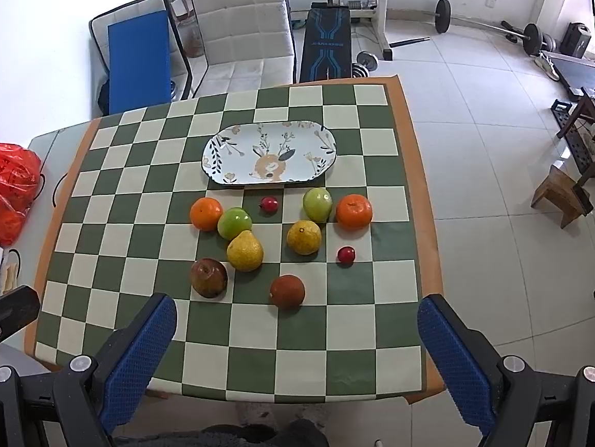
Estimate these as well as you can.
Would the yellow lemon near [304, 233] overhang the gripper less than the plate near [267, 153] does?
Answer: Yes
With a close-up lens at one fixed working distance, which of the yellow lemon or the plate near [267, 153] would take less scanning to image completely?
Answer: The yellow lemon
